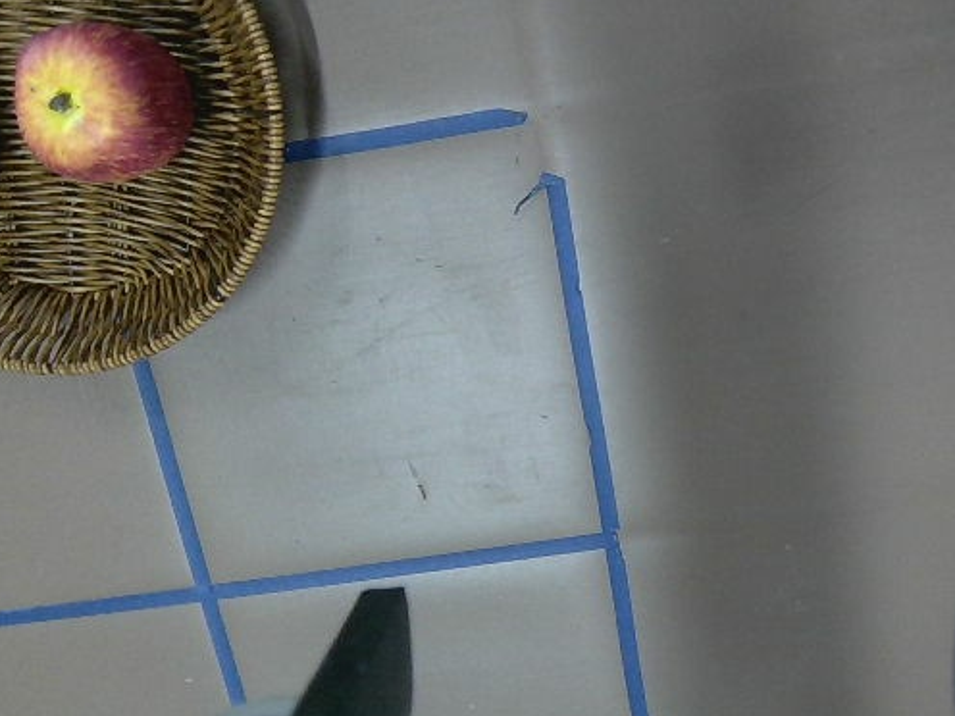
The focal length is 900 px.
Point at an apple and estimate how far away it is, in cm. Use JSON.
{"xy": [101, 99], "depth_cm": 38.2}
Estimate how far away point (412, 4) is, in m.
0.433
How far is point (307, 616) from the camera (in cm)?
52.5
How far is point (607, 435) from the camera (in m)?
0.492
